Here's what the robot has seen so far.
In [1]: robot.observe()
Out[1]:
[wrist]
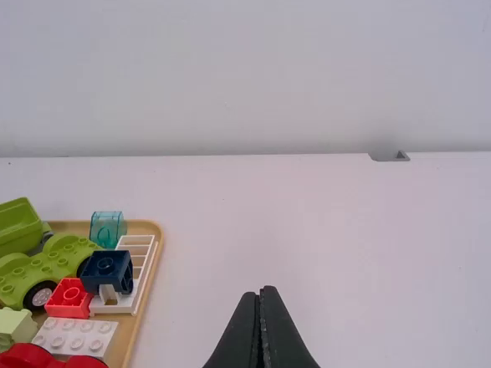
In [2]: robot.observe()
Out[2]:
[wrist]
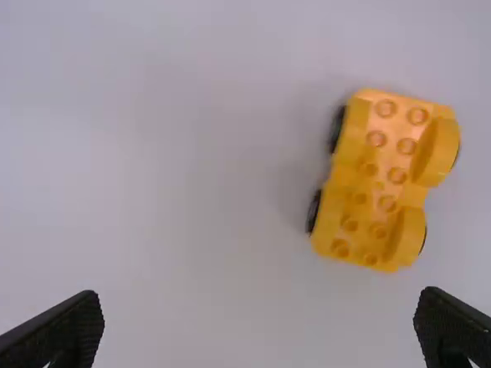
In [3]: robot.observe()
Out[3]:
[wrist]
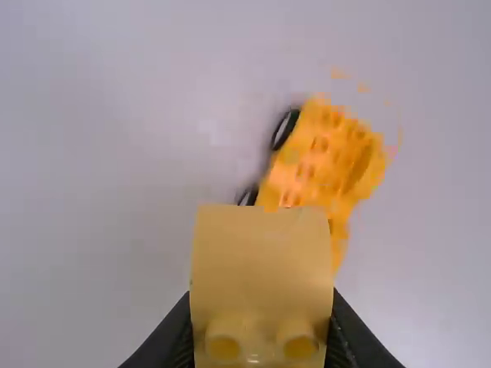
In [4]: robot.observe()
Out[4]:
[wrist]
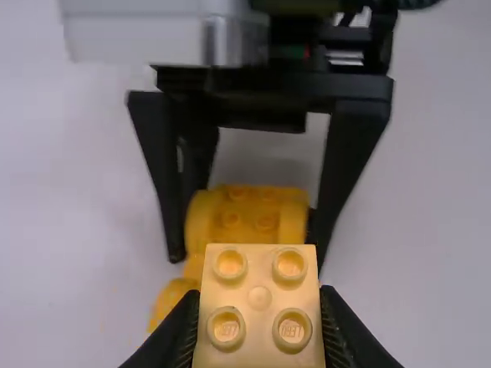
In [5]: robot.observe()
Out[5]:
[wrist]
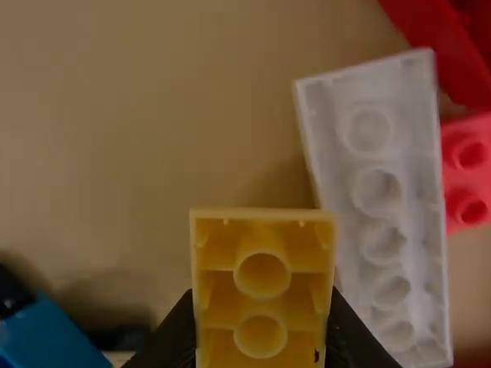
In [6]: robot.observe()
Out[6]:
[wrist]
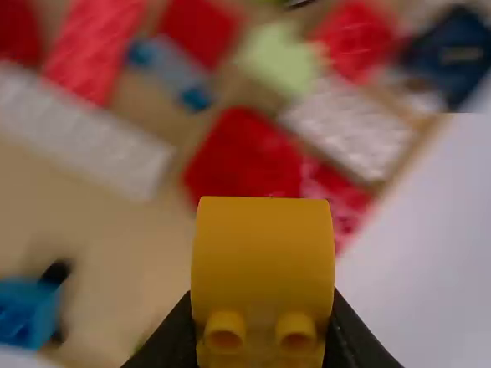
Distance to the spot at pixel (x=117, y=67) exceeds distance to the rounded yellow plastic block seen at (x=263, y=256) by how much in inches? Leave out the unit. 3.7
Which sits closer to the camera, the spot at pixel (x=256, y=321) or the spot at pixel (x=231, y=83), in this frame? spot at pixel (x=256, y=321)
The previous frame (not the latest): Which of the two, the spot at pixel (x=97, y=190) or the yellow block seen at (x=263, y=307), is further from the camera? spot at pixel (x=97, y=190)
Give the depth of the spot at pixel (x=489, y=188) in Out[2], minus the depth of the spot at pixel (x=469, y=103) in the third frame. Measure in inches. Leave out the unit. -1.8
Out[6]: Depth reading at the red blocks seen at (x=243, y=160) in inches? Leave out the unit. 6.8
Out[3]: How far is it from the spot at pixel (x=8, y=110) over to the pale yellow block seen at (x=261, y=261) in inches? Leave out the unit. 6.6
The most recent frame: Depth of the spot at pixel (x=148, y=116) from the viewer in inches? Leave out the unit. 7.3
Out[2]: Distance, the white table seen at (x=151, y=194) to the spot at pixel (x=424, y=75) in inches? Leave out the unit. 6.9
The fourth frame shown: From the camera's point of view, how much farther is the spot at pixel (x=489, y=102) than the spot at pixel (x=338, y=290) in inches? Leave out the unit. 2.8
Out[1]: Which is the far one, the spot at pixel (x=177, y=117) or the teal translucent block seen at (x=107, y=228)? spot at pixel (x=177, y=117)
